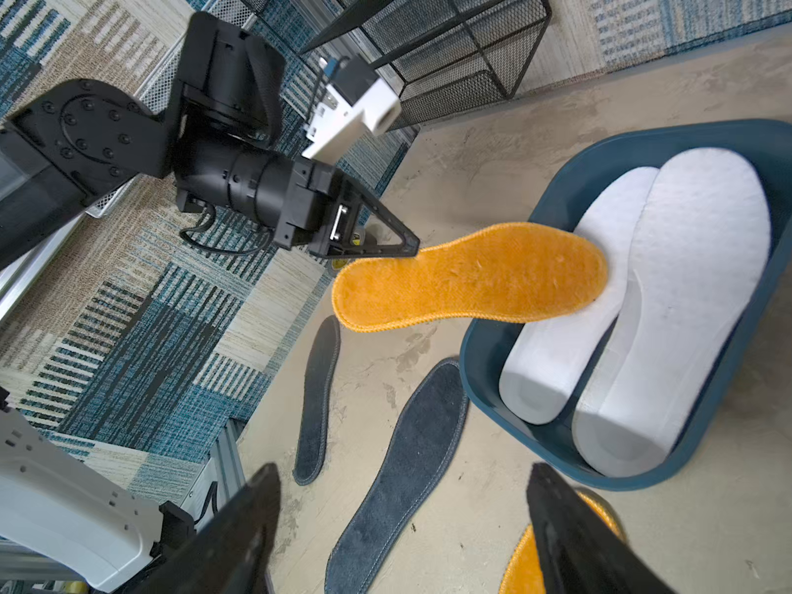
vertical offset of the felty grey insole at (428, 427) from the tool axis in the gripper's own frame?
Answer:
19 cm down
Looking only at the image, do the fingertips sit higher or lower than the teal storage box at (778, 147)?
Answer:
Lower
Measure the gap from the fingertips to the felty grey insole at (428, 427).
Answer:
About 27 cm
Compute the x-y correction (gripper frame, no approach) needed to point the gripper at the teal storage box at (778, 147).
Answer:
24 cm right / 7 cm up
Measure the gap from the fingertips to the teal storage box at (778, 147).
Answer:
About 30 cm
